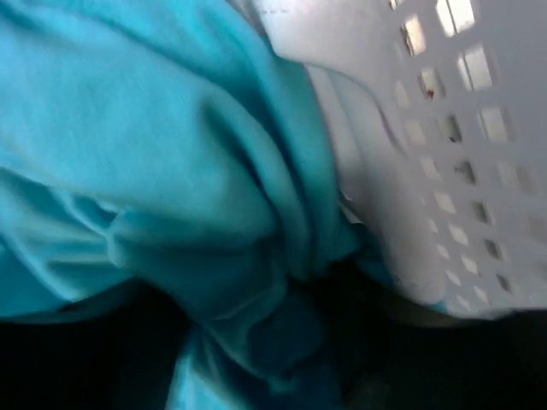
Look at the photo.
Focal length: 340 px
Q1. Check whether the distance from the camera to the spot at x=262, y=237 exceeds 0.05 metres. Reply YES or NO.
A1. YES.

